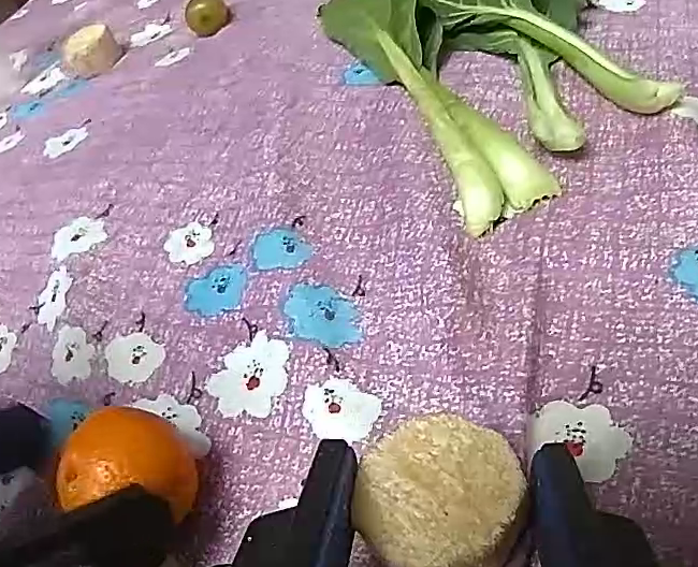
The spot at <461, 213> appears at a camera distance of 18.6 cm.
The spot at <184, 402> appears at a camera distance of 16.9 cm.
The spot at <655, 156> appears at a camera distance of 18.2 cm.
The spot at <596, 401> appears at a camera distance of 13.8 cm.
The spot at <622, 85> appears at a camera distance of 19.8 cm.
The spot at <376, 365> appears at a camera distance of 16.0 cm.
